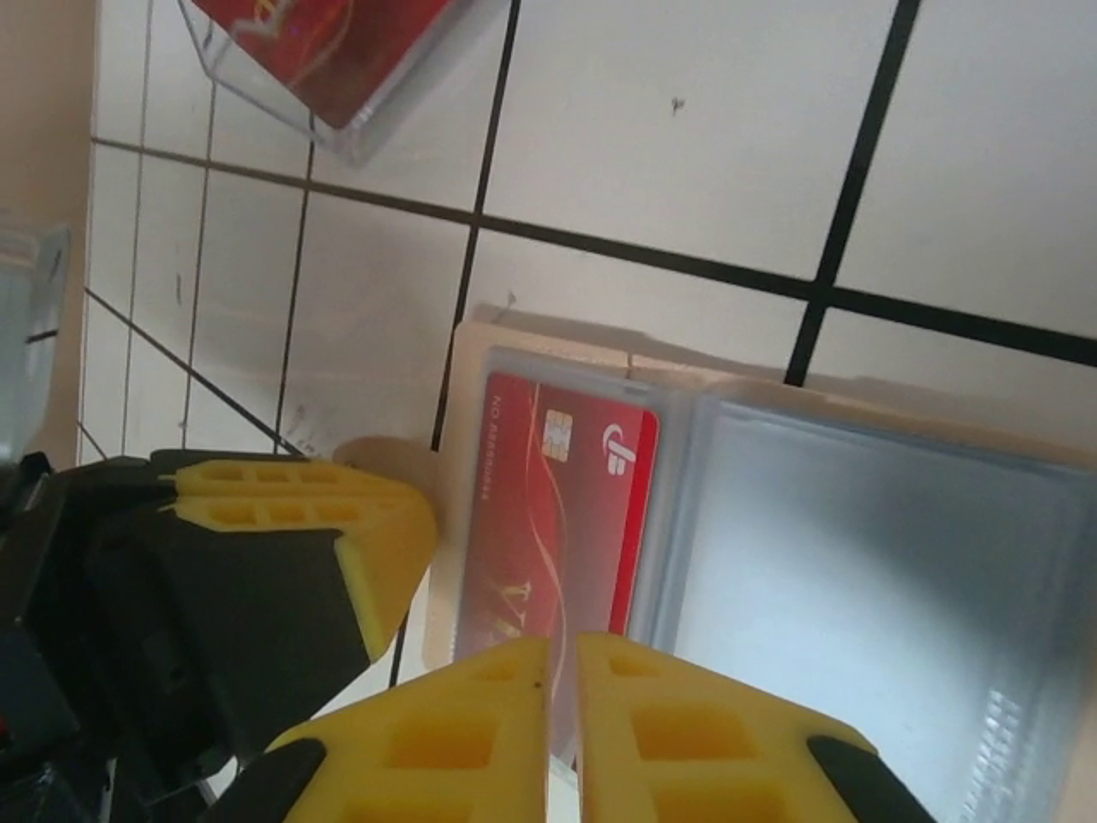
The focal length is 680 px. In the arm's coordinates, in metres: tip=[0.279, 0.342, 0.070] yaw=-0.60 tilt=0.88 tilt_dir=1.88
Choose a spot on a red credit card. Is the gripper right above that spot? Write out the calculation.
Red credit card: pixel (566, 463)
Where the gripper would land: (734, 604)
Gap right in the image: about -0.041 m
Gap up in the image: about 0.026 m
Image right, in the arm's axes = (cos(yaw), sin(yaw)) = (cos(-0.60), sin(-0.60)) = (0.825, -0.565)
Image up, in the arm's axes = (-sin(yaw), cos(yaw)) = (0.565, 0.825)
Move = gap right * image right + gap up * image up = -0.041 * (0.825, -0.565) + 0.026 * (0.565, 0.825) = (-0.019, 0.045) m
Goal = tip + move = (0.279, 0.342) + (-0.019, 0.045) = (0.260, 0.387) m
Length of the move = sqrt((-0.019)^2 + 0.045^2) = 0.049 m
Lined up (within 0.02 m)? 0.049 >= 0.02, so no
